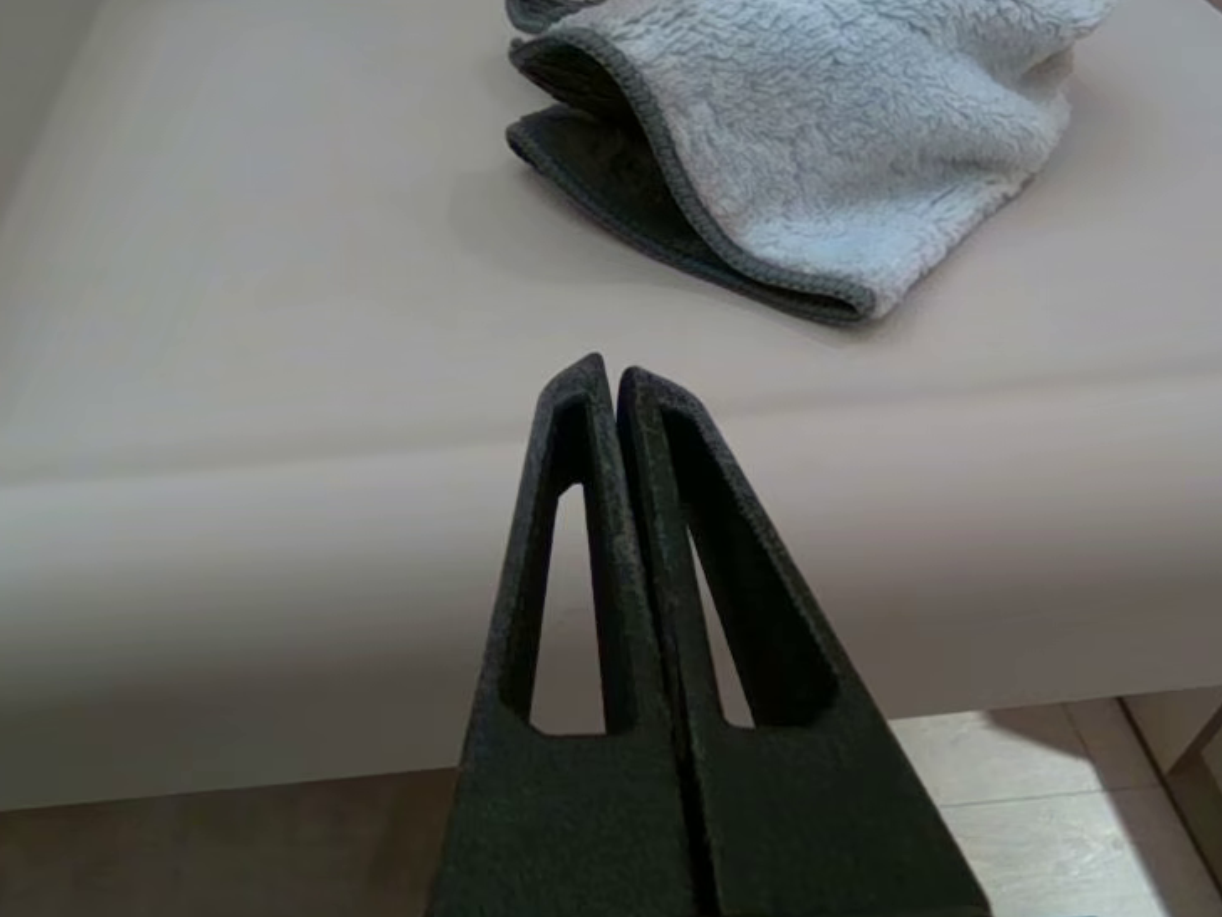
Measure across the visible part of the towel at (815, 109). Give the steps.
Actual size ≈ 13.4 cm
Edge pixels: (555, 183), (1088, 33)
Apparent size = √((1088 − 555)² + (183 − 33)²) = 554 px
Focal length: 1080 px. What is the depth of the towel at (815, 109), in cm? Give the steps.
Depth = focal length × actual size / apparent size = 1080 × 13.4 / 554 = 26.1 cm
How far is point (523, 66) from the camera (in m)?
0.26
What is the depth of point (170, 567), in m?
0.21
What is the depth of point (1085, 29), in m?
0.26
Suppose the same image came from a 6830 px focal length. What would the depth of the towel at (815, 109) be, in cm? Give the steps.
Depth = focal length × actual size / apparent size = 6830 × 13.4 / 554 = 165.2 cm
